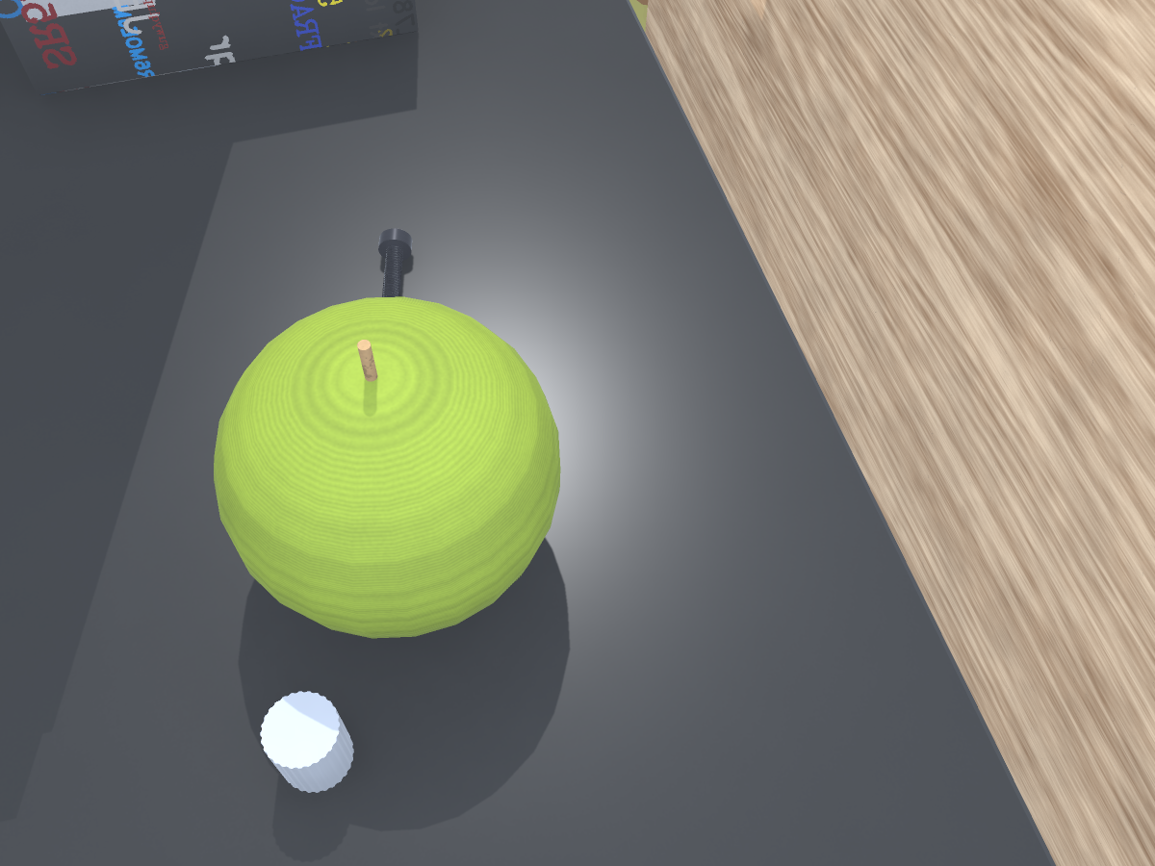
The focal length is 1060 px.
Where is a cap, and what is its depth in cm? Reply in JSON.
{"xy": [307, 741], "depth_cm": 21.8}
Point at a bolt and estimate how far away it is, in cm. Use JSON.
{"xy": [394, 255], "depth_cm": 30.5}
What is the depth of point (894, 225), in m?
0.95
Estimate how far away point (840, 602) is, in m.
0.26
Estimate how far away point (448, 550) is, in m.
0.21
